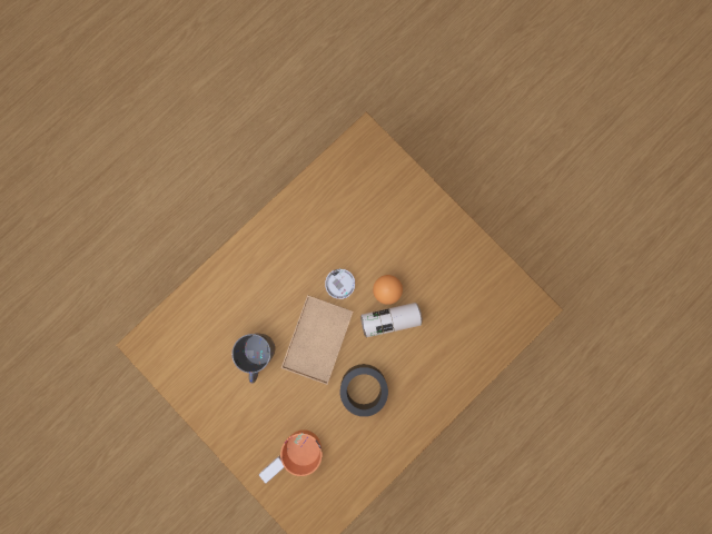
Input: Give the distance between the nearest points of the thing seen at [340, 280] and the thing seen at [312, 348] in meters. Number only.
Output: 0.015
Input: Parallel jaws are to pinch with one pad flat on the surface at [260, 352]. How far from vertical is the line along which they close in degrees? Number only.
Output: 0
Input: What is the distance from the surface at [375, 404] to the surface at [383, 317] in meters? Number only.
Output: 0.191
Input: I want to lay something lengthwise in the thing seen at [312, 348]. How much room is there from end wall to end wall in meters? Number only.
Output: 0.169
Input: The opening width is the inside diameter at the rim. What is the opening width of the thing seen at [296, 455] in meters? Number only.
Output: 0.084
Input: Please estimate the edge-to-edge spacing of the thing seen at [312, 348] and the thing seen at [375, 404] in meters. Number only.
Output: 0.028
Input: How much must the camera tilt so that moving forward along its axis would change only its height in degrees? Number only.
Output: 4
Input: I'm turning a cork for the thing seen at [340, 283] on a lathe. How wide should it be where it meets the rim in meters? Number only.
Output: 0.066
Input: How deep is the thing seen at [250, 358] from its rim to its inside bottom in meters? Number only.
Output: 0.074
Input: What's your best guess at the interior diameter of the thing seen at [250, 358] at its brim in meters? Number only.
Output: 0.078
